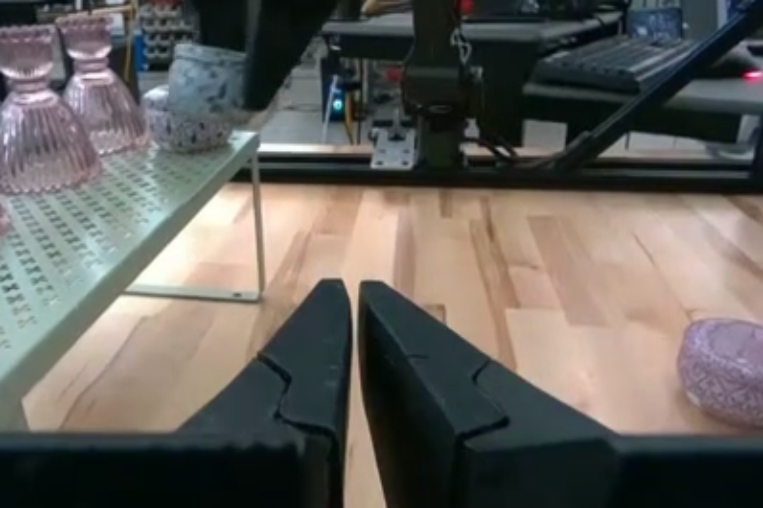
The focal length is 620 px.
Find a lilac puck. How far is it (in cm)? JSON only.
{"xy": [744, 367], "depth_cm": 34.5}
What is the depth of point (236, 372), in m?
0.435
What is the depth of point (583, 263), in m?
0.563
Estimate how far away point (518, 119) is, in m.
1.056
